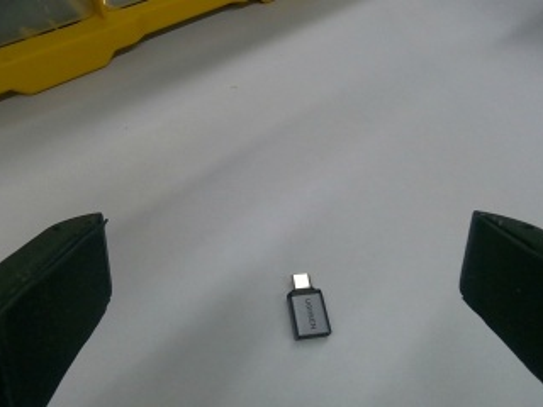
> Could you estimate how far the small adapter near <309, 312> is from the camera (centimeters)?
15.0cm
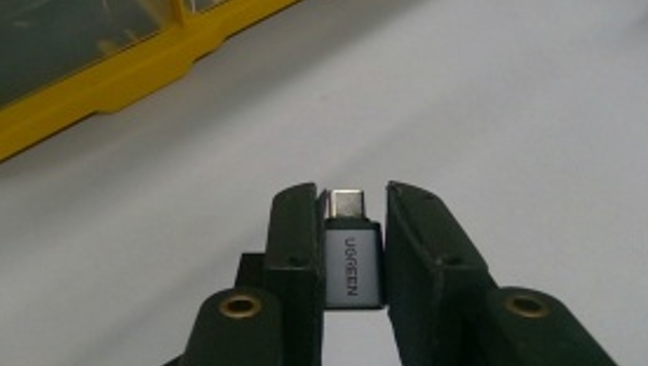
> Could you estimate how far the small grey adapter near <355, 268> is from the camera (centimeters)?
8.9cm
